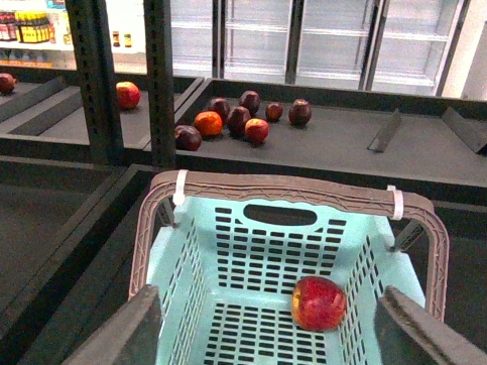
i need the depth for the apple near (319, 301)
The distance from the camera to the apple near (319, 301) is 568 mm.
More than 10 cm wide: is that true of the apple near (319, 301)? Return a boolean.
false
